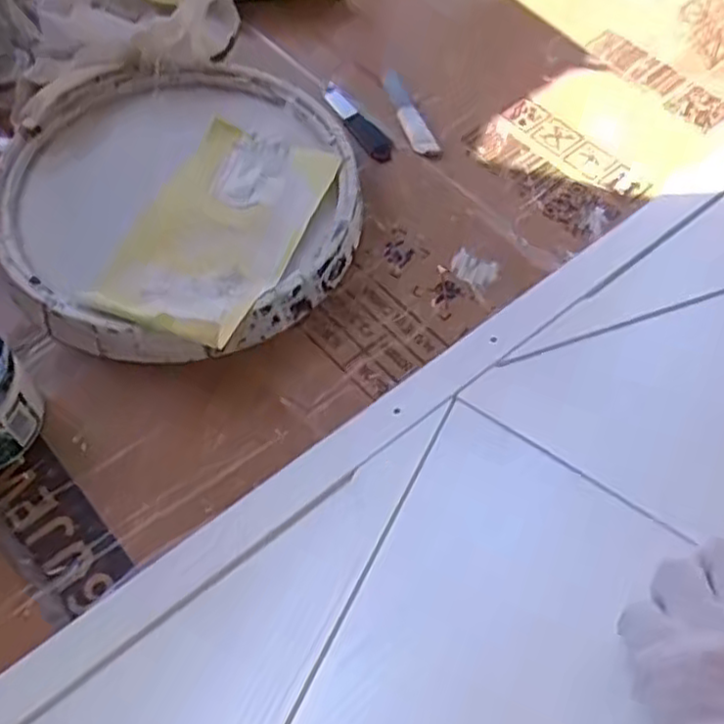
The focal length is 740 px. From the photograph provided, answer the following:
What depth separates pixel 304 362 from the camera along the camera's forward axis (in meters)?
0.57

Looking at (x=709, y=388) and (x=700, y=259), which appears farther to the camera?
(x=700, y=259)

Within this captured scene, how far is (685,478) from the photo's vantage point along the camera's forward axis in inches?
22.16

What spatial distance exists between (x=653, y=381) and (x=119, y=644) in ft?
1.33

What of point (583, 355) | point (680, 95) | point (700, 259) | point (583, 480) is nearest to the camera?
point (583, 480)

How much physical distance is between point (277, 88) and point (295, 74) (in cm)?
8.3

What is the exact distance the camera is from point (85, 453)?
0.53m

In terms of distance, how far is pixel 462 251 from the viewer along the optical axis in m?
0.64

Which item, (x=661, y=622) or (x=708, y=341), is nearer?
(x=661, y=622)

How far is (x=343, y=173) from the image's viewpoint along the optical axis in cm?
63.9

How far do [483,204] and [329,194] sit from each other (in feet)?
0.48

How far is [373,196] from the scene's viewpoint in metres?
0.68

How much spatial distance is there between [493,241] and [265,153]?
0.22 metres

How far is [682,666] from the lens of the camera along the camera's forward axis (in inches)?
11.44

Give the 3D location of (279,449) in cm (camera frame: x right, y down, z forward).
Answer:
(-6.0, 6.3, 53.5)

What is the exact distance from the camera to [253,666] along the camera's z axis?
446mm

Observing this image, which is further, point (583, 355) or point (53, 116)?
point (53, 116)

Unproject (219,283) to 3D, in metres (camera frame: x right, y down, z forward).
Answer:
(-0.112, -0.062, 0.580)

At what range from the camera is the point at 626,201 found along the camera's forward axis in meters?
0.68

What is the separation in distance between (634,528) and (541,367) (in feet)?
0.54

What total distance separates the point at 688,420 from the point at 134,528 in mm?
404

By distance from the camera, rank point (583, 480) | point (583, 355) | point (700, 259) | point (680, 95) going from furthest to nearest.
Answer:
1. point (680, 95)
2. point (700, 259)
3. point (583, 355)
4. point (583, 480)

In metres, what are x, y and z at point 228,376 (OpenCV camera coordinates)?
(-0.101, 0.011, 0.556)
